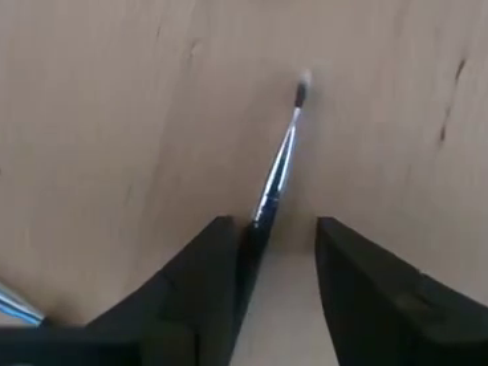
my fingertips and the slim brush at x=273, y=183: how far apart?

1.7 centimetres

